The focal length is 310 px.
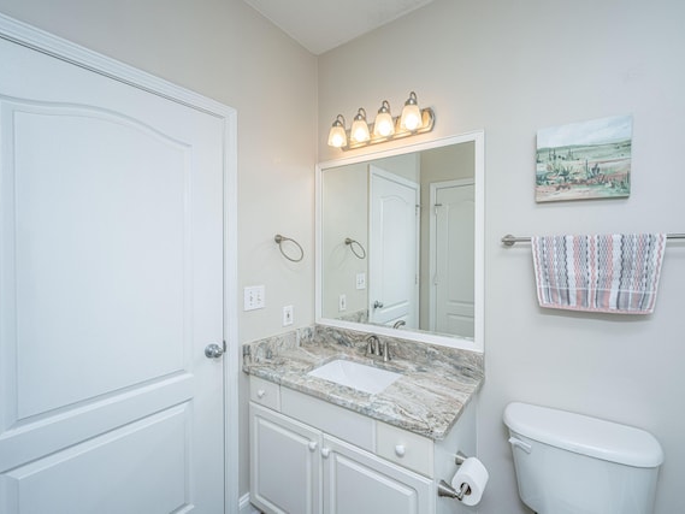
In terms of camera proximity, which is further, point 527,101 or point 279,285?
point 279,285

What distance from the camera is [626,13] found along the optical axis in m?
1.10

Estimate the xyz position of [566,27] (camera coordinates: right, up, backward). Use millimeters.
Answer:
(914, 935, -1211)

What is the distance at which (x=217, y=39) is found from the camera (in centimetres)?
149

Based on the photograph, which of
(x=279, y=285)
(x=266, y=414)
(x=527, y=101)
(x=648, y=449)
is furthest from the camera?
(x=279, y=285)

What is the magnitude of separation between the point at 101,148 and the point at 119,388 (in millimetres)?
886

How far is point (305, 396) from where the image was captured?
1.37 metres

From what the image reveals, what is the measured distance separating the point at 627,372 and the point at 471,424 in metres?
0.64

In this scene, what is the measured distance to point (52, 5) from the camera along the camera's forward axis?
41.6 inches

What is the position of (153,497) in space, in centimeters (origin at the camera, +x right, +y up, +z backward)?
(-76, -97, -129)

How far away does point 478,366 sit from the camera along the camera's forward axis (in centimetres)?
139

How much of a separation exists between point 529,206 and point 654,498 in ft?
3.74

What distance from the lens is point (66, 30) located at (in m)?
1.08

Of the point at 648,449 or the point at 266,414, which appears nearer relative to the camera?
the point at 648,449

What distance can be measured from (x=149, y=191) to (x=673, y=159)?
6.38 feet

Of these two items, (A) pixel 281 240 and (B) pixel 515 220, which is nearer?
(B) pixel 515 220

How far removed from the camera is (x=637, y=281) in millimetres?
1051

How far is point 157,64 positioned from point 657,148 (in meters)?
1.94

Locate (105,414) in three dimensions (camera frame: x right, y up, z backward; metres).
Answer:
(-0.86, -0.57, -1.17)

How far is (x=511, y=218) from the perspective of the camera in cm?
134

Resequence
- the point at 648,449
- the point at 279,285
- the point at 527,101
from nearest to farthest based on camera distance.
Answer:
the point at 648,449
the point at 527,101
the point at 279,285

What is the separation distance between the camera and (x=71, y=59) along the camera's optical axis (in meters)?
1.08

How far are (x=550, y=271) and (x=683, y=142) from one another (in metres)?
0.60
